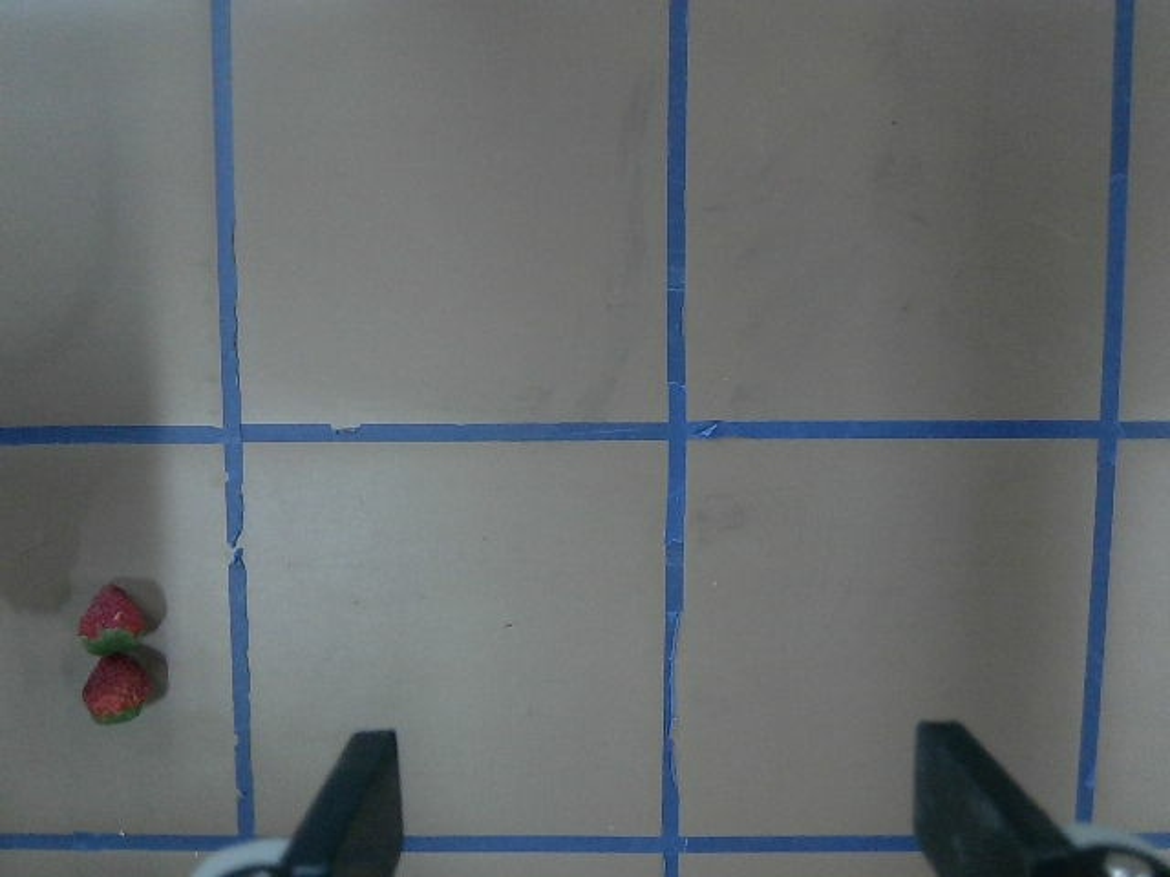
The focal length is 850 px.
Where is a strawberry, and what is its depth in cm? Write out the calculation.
Position in the image: (112, 625)
Edges: (90, 605), (132, 646)
Size in the image = sqrt((132 - 90)^2 + (646 - 605)^2) = 59 px
Actual size: about 3.1 cm
Depth = focal length * actual size / size in the image = 850 * 3.1 / 59 = 44.7 cm
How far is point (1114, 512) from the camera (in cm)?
46.5
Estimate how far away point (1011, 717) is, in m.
0.475
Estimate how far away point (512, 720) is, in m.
0.476
